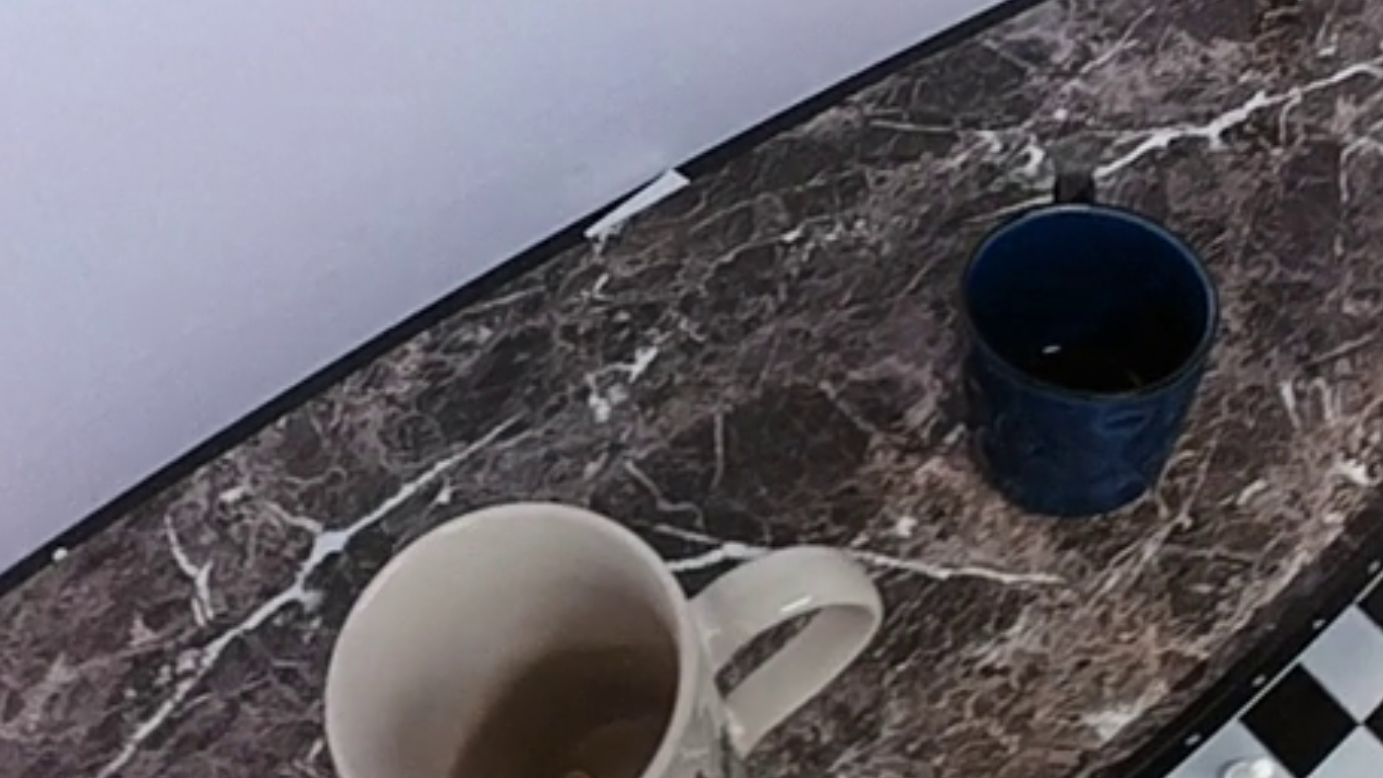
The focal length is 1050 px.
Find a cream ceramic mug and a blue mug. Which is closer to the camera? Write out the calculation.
Cream ceramic mug: at (533, 718), depth ≈ 31.5 cm
Blue mug: at (1092, 305), depth ≈ 39.2 cm
Depths: 31.5 < 39.2
Closer to the camera: cream ceramic mug
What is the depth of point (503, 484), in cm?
42.8
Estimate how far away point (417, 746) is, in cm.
25.3
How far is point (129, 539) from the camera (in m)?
0.434
